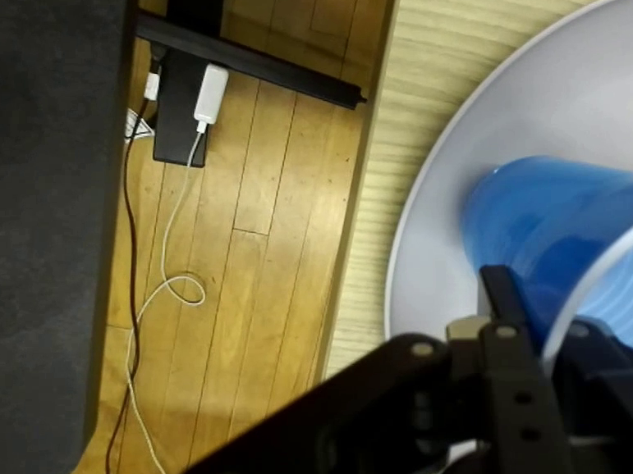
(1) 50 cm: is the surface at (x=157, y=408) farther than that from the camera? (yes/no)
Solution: Yes
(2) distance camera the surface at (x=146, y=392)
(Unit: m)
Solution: 1.055 m
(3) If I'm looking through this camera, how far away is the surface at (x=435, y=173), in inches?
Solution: 9.4 in
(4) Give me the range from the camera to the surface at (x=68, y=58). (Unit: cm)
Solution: 18.7 cm
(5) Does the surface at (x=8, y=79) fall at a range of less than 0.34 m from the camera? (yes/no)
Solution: Yes
